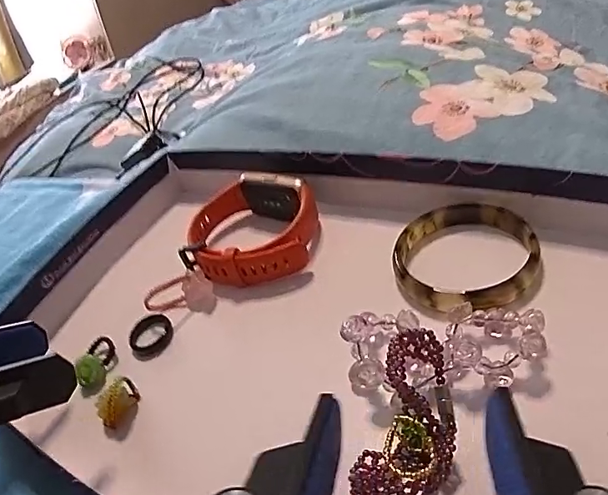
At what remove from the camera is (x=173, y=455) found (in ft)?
0.581

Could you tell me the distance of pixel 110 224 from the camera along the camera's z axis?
29.0 centimetres

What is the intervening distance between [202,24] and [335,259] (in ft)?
3.847

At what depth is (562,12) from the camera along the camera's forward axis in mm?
705

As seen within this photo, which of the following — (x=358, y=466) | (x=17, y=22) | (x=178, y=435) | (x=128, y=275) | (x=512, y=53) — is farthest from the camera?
(x=17, y=22)

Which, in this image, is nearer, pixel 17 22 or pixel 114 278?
pixel 114 278

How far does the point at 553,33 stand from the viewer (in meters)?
0.633

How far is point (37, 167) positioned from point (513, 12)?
0.824 meters

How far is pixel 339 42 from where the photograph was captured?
2.059ft

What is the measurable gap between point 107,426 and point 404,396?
12.7 centimetres

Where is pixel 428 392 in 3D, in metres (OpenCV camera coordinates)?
(0.038, 0.046, 0.154)

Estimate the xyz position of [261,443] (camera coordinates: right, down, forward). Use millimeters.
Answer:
(-17, 68, 171)

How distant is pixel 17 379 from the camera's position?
0.520 ft

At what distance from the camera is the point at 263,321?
0.716 feet

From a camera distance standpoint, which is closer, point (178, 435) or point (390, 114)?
point (178, 435)

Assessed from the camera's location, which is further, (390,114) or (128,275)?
(390,114)

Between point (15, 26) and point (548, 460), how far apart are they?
2.726 meters

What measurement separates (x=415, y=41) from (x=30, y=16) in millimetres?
2348

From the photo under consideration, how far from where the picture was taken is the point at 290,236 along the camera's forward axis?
233 millimetres

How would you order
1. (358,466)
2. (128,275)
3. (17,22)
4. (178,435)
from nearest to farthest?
(358,466)
(178,435)
(128,275)
(17,22)

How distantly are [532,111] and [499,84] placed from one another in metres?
0.058

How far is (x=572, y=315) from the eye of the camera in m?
0.172

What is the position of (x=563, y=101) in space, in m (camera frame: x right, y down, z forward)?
(0.242, -0.146, 0.433)
